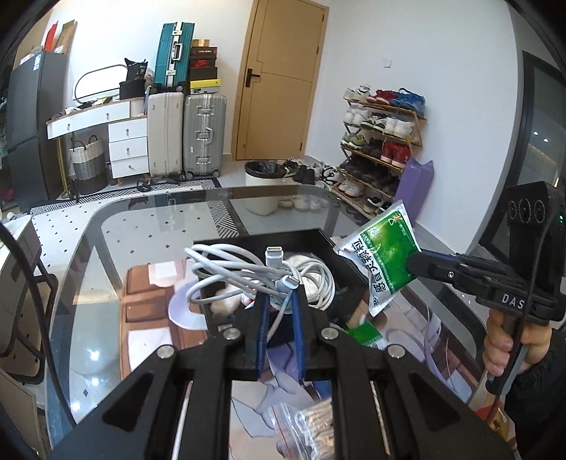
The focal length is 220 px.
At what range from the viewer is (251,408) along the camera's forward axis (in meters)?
0.158

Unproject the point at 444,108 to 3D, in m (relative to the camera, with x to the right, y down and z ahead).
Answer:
(1.166, -0.908, 1.025)

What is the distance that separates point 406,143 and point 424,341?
1.435 m

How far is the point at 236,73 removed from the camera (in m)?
1.728

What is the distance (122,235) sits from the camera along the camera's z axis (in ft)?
1.123

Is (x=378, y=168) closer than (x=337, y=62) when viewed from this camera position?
Yes

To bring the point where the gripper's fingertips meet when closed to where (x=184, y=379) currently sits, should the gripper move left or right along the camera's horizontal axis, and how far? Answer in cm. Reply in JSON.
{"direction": "left", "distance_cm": 3.6}

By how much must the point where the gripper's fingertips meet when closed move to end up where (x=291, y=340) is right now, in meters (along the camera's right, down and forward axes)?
(0.011, 0.086, 0.099)

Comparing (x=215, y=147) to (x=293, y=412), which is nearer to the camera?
(x=293, y=412)

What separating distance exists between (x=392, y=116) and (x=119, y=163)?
2139 millimetres

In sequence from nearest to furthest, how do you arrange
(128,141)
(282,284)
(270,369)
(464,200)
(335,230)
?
(282,284)
(270,369)
(335,230)
(464,200)
(128,141)

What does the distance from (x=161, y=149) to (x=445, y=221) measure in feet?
7.418

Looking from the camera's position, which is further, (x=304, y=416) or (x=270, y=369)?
(x=270, y=369)

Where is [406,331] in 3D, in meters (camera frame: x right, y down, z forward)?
(0.181, 0.139, 0.256)

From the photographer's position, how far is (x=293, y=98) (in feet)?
7.081

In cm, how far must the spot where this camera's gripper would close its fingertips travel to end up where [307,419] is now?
13.3

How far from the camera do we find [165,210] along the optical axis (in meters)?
0.446

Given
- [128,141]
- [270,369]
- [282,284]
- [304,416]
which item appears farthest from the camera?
[128,141]

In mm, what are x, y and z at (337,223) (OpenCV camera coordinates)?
(140, -29, 540)

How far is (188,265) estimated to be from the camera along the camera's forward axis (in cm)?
30.8

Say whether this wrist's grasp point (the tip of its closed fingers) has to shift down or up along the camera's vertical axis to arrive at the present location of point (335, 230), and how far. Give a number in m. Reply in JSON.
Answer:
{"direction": "up", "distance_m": 0.045}

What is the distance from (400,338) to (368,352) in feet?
0.788

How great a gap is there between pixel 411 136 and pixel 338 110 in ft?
3.508

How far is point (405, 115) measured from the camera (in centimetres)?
118.5

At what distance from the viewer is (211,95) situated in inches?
55.41

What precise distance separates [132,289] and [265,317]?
0.256 meters

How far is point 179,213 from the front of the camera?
0.448 meters
